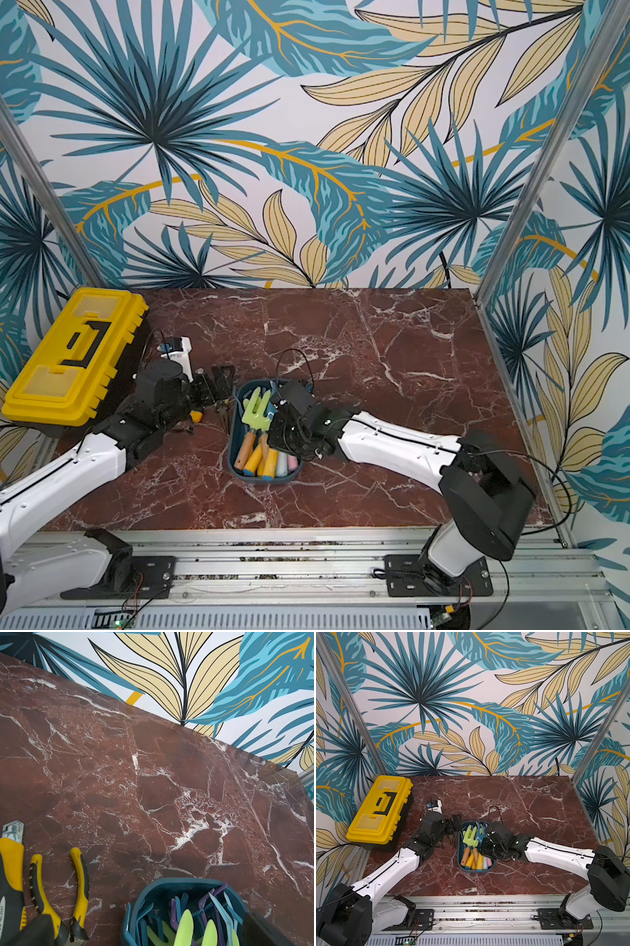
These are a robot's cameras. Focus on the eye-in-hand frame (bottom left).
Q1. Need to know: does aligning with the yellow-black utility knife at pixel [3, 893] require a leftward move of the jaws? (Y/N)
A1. Y

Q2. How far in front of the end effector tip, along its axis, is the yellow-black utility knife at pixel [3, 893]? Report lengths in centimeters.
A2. About 7.6 cm along the axis.

